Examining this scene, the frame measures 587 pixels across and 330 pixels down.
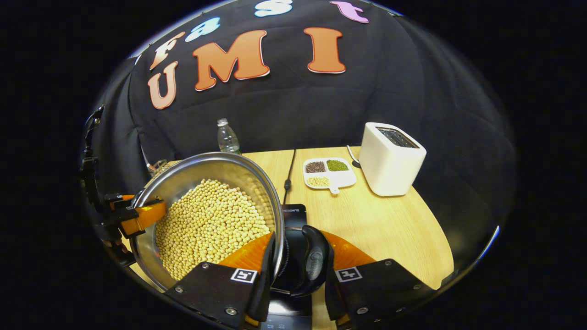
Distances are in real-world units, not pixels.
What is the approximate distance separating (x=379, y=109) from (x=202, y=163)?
0.68 metres

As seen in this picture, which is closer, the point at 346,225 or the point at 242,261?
the point at 242,261

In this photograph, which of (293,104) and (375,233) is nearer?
(375,233)

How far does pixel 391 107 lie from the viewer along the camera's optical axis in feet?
1.61

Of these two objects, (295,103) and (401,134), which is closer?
(401,134)

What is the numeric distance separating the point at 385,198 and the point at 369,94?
47.7 cm

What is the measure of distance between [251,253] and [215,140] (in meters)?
0.75

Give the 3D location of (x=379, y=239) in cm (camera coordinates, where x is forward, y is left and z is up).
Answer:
(25.2, -18.3, -14.0)

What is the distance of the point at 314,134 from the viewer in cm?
63.6

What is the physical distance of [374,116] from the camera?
0.54m

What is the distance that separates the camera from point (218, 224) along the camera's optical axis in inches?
7.43

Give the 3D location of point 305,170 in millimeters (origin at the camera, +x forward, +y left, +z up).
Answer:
(462, -42, 31)

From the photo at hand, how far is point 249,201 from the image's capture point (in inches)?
8.39

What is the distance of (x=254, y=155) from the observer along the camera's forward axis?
1.993 ft

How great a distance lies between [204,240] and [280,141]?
59.1cm

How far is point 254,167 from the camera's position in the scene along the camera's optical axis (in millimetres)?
176

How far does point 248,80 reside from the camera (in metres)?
0.46
